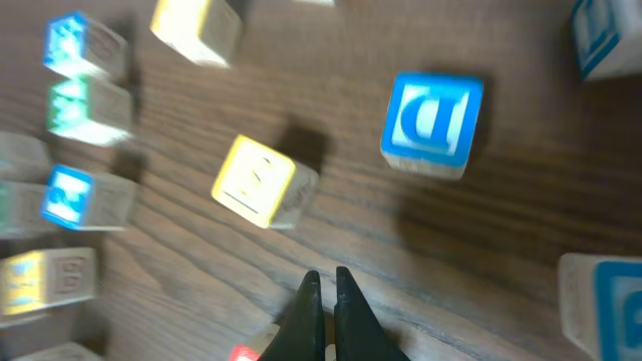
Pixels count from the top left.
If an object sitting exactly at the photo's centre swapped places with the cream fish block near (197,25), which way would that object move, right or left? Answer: left
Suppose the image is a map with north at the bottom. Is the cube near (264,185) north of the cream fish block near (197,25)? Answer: yes
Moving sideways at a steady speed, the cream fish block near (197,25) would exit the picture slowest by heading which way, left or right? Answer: right
